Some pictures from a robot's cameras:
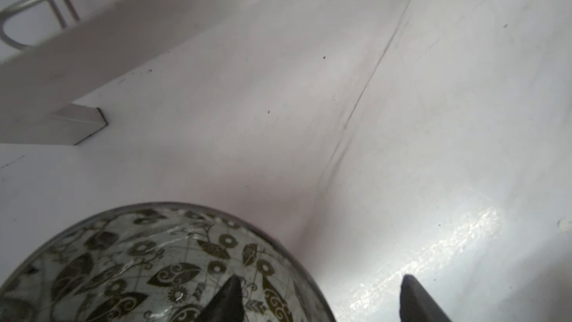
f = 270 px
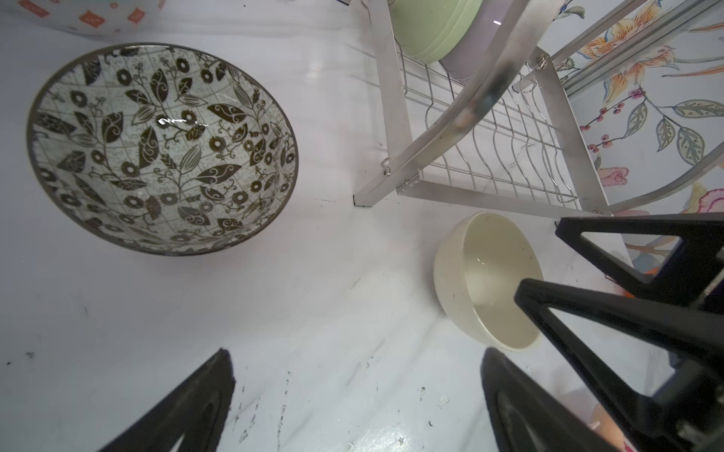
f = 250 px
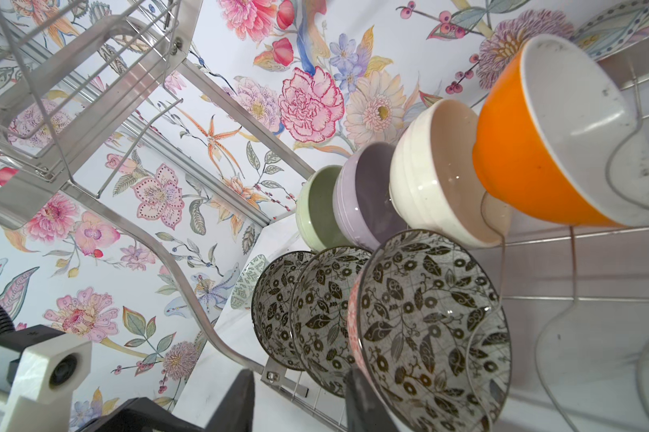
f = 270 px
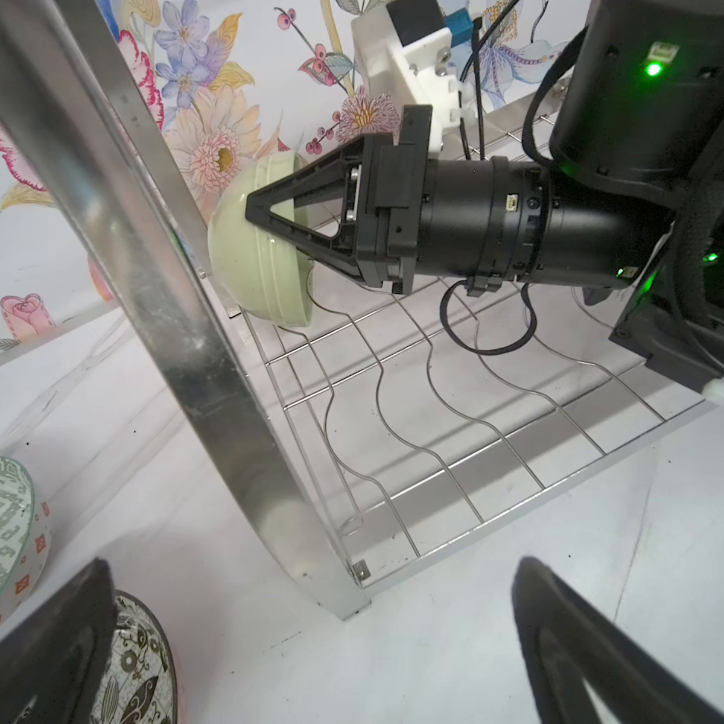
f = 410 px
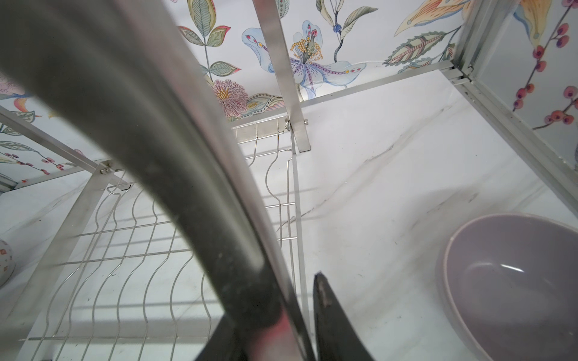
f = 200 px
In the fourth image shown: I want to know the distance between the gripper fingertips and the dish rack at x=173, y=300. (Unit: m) 0.073 m
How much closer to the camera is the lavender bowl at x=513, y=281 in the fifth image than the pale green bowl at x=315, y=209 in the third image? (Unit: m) 0.134 m
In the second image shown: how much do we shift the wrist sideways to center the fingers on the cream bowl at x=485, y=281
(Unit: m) right by 0.144 m
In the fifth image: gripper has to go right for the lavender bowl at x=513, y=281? yes
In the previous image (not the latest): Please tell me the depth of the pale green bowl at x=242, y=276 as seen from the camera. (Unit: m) 0.267 m
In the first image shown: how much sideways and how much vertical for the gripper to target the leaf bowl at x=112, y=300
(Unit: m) left by 0.089 m, then down by 0.020 m
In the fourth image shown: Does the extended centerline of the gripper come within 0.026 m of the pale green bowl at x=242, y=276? no
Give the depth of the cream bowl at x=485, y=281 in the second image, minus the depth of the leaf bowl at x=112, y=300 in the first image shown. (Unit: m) 0.170 m
